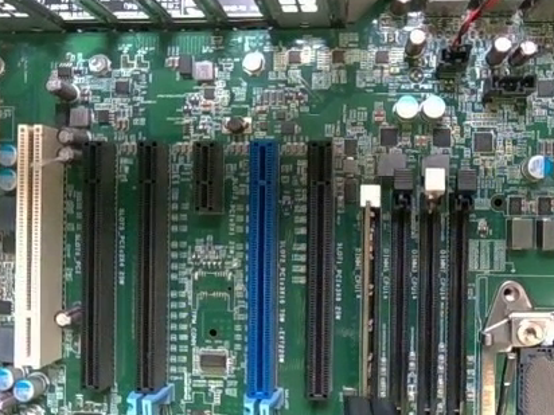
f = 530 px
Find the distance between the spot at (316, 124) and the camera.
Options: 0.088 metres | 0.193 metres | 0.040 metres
0.193 metres
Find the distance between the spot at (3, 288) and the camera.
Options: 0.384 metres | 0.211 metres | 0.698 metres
0.211 metres
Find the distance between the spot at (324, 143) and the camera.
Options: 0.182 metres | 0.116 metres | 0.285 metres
0.182 metres
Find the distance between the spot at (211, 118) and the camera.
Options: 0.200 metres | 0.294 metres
0.200 metres
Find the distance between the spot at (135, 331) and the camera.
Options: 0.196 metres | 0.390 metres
0.196 metres
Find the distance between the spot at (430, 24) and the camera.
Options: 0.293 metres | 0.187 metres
0.187 metres
